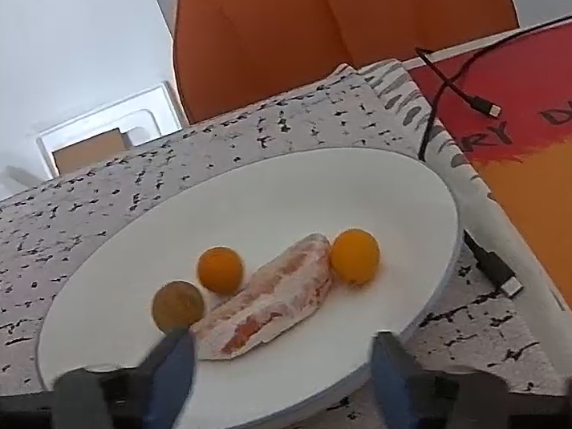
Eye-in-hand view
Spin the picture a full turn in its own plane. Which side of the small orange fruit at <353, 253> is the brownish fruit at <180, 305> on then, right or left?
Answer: left
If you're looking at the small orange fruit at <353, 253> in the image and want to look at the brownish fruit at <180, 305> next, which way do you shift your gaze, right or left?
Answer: left
